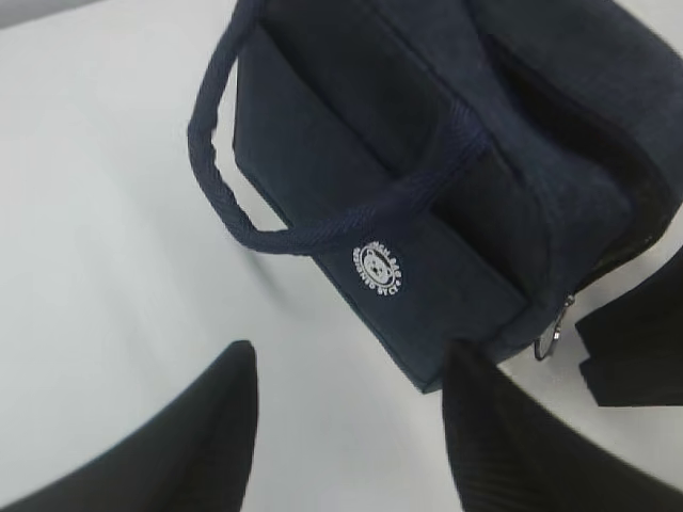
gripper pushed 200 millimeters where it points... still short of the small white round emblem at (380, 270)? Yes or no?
No.
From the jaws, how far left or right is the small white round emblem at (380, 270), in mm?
right 14
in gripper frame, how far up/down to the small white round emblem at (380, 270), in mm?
down 34
